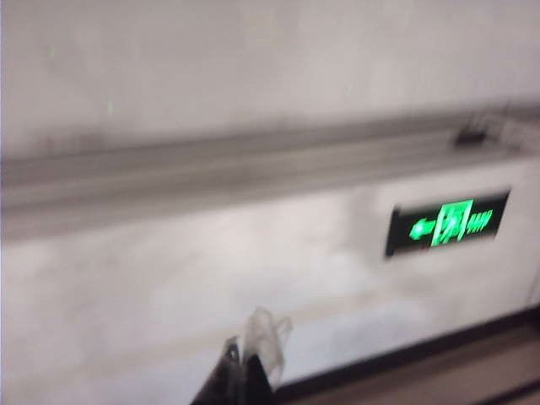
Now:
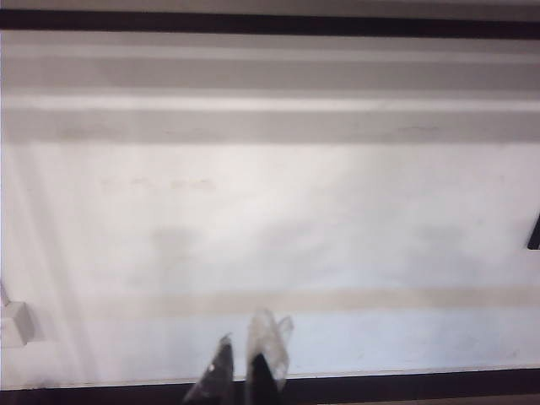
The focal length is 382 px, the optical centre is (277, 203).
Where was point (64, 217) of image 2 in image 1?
out of view
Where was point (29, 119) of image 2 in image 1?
out of view
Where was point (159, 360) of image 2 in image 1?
out of view
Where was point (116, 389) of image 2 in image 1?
out of view
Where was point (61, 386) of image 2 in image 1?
out of view
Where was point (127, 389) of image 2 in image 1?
out of view
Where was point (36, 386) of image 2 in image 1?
out of view
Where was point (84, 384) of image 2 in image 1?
out of view
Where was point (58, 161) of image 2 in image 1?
out of view
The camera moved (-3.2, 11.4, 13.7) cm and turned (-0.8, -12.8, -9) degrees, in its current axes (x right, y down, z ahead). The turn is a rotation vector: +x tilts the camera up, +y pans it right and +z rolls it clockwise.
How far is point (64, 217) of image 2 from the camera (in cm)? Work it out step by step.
Match in image 1: out of view, so can't triangulate
Estimated depth ~ 70.1 cm
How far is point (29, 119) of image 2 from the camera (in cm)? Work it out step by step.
Match in image 1: out of view, so can't triangulate
Estimated depth ~ 61.7 cm
